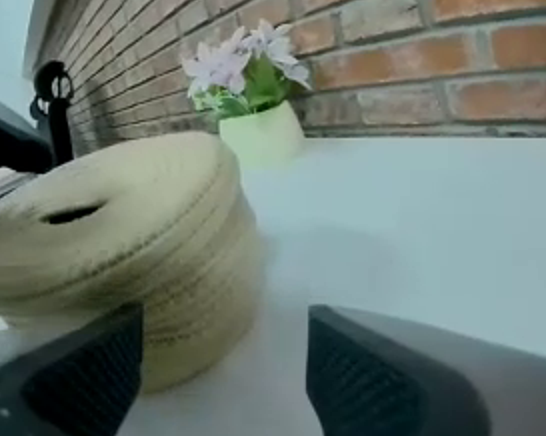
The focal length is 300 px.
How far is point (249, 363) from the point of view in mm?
159

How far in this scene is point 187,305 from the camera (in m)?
0.13

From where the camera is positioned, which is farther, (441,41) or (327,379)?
(441,41)

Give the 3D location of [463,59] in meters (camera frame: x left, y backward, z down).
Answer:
(-0.229, -0.302, -0.173)

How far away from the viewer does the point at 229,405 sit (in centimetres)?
13.8

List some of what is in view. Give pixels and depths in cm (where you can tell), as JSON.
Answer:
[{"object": "lid", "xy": [81, 203]}, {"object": "box", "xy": [169, 281], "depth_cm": 12.4}]

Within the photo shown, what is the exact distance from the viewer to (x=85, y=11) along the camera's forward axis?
799 millimetres

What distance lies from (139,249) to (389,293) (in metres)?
0.15

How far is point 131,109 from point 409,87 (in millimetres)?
904

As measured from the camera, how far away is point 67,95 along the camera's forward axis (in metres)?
1.01

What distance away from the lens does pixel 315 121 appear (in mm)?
488

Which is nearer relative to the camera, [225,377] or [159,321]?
[159,321]

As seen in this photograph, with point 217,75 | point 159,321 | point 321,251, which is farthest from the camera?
point 217,75

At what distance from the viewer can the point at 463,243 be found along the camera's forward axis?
0.20 m

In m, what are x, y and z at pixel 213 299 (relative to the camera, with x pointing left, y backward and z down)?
(0.028, -0.143, 0.039)

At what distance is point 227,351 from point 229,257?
57 millimetres

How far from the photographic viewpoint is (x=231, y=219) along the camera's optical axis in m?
0.15

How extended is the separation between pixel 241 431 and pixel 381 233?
0.559ft
